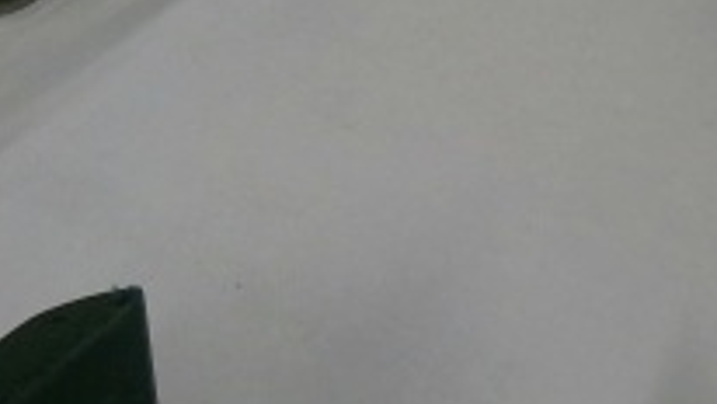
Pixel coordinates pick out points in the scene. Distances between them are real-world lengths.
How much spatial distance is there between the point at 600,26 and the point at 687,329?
0.10 metres

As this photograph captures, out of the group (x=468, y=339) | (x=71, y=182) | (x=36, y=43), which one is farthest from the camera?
(x=36, y=43)

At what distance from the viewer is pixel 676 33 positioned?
0.21 m

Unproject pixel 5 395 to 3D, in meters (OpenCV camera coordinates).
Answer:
(-0.029, 0.016, 0.066)

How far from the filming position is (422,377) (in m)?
0.14

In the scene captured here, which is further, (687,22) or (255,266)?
(687,22)

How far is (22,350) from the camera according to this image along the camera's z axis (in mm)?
74

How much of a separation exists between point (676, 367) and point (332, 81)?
4.23 inches

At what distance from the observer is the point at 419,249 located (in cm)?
15.8

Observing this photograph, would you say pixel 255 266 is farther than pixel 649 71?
No

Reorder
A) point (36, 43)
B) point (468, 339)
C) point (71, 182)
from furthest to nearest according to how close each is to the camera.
point (36, 43)
point (71, 182)
point (468, 339)

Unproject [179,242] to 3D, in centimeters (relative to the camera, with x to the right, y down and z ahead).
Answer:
(-3.5, 0.8, 15.8)

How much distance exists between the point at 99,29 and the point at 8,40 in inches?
0.82

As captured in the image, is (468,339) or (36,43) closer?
(468,339)

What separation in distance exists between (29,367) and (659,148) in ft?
0.51

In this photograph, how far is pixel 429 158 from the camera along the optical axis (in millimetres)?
176

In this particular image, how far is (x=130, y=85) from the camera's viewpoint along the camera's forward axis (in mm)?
191

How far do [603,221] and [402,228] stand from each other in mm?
45

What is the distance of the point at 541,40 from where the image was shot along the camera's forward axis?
0.21m

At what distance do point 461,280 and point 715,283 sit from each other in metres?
0.06

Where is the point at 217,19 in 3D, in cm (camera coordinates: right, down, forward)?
(-3.6, -4.8, 21.1)

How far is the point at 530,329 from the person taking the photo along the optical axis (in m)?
0.14

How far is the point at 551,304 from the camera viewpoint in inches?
5.83
